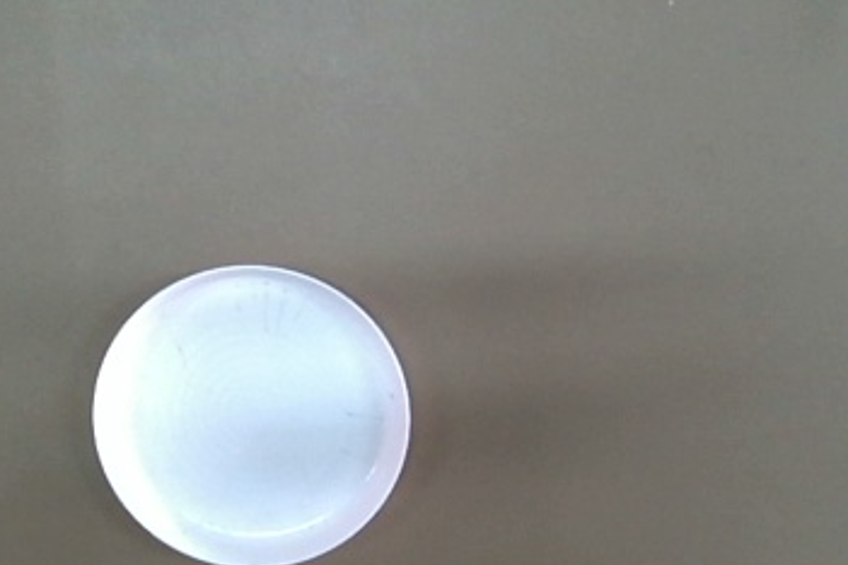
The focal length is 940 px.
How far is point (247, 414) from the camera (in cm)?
56.1
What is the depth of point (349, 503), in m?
0.567
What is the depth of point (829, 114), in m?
0.536
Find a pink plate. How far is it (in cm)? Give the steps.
Position in the image: (252, 418)
Edge pixels: (93, 417), (409, 417)
Span in pixels = 409 − 93 = 316 px
Physical span ≈ 18.6 cm
Distance from the camera = focal length × physical span / span in pixels = 940 × 18.6 / 316 = 55.3 cm
